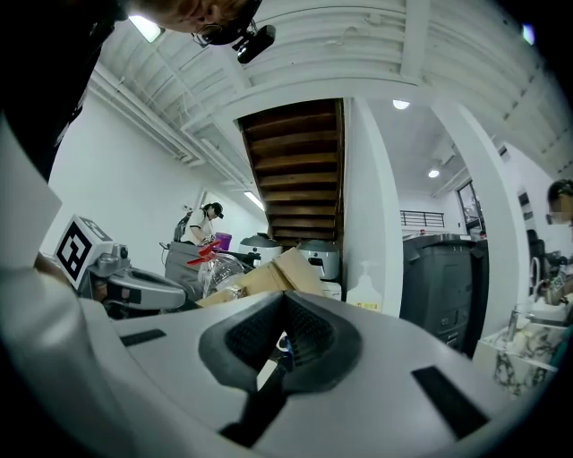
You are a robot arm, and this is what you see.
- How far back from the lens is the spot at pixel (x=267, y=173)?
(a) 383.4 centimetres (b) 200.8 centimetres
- b
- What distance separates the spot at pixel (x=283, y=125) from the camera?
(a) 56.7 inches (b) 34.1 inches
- a
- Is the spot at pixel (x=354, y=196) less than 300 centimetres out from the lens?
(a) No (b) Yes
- b
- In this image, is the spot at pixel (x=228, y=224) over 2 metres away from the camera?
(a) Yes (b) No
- a
